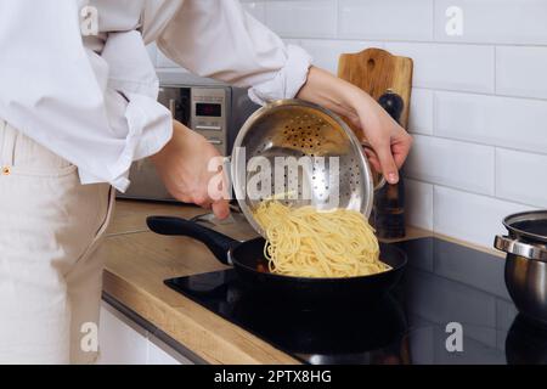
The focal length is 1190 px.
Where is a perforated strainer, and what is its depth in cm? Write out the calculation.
Position in the image: (297, 173)
Opposite edges: (233, 147), (371, 174)
Size in pixels = √((371 − 233)² + (174 − 147)²) = 141 px
Physical size ≈ 22.5 cm
Depth = focal length × physical size ÷ size in pixels = 1190 × 22.5 ÷ 141 = 189.9 cm
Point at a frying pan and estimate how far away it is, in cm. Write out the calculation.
Position in the image: (286, 285)
Opposite edges: (147, 224), (385, 292)
Size in pixels = √((385 − 147)² + (292 − 224)²) = 248 px
Physical size ≈ 34.5 cm
Depth = focal length × physical size ÷ size in pixels = 1190 × 34.5 ÷ 248 = 165.5 cm
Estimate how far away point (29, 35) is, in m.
1.525
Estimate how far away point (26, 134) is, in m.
1.568
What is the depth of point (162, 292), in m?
1.770
